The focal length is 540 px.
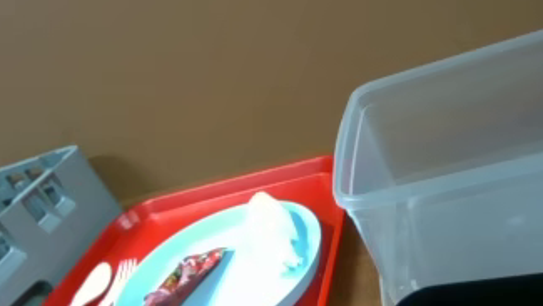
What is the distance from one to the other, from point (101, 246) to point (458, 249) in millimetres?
426

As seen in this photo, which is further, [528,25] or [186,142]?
[186,142]

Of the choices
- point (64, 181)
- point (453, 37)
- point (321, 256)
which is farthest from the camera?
point (64, 181)

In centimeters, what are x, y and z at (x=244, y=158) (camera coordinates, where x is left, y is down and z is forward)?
(3.1, 0.7, 66.6)

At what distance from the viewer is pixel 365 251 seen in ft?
1.37

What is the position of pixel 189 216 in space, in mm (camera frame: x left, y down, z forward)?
(88, 70, 597)

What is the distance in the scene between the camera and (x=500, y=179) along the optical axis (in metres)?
0.26

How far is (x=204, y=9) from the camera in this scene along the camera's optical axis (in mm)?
591

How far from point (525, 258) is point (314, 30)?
359 mm

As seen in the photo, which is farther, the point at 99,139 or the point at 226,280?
the point at 99,139

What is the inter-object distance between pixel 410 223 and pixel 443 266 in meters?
0.04

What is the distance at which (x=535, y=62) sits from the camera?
399mm

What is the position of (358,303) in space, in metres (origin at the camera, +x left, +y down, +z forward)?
(-0.061, 0.106, 0.371)

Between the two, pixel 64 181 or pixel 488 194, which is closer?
pixel 488 194

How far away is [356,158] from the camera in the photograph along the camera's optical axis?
357 mm

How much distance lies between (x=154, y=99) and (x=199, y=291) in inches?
11.13

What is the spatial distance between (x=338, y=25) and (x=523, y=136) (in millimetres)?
226

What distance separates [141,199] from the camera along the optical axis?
71.2 cm

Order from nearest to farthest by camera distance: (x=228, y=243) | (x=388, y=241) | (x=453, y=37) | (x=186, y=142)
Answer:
(x=388, y=241)
(x=228, y=243)
(x=453, y=37)
(x=186, y=142)

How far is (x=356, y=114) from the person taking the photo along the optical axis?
0.41 meters

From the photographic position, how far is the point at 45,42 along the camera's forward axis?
65.0 centimetres

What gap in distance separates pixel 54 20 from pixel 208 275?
35.7cm

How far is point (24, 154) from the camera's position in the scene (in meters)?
0.73
